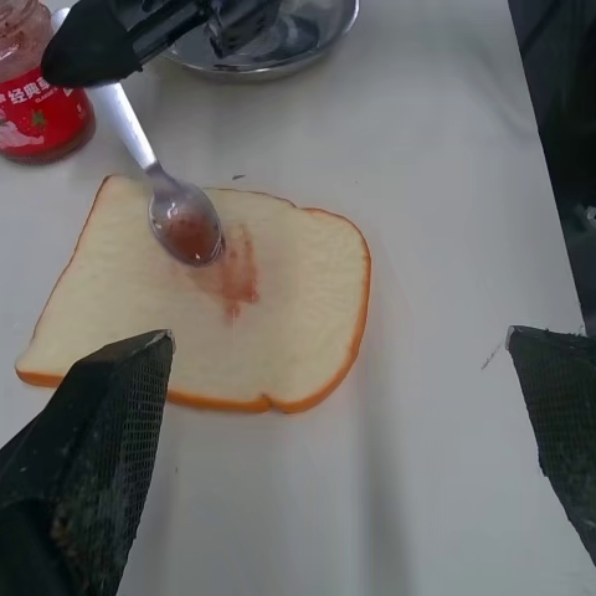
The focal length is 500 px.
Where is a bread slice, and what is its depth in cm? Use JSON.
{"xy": [203, 306], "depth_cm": 21.1}
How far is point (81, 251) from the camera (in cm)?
23.1
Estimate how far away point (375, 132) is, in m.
0.275
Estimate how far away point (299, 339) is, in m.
0.202
